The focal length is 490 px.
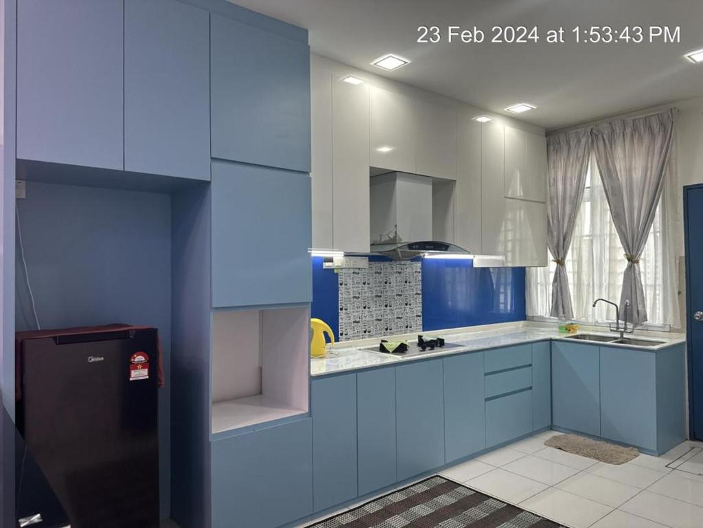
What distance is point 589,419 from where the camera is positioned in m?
4.08

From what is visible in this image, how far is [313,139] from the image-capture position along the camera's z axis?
3.08 m

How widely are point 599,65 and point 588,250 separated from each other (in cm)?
185

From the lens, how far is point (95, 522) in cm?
208

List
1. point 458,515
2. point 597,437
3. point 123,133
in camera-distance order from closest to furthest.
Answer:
point 123,133
point 458,515
point 597,437

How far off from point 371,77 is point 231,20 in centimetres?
120

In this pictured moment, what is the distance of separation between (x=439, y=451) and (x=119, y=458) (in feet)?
6.87

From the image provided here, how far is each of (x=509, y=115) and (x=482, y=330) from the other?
6.55ft

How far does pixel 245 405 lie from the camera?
9.47 ft

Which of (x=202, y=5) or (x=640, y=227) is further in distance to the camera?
(x=640, y=227)

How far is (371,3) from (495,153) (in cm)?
217

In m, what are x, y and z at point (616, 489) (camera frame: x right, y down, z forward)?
(1.71, 1.44, 3.15)

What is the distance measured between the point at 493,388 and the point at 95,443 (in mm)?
2781

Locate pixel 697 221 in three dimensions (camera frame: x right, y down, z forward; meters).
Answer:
(2.85, -0.35, 4.05)

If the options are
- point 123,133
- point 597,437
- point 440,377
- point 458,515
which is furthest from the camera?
point 597,437

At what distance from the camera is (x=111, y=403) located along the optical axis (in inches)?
83.5

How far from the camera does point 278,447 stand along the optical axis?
103 inches

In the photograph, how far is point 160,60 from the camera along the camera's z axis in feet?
7.36

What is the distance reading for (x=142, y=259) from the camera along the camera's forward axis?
2686 mm

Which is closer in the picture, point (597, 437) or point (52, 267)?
point (52, 267)

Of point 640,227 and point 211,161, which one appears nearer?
point 211,161

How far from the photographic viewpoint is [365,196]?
132 inches

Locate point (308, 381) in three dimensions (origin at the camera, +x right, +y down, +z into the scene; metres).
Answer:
(-0.24, 0.66, 2.73)
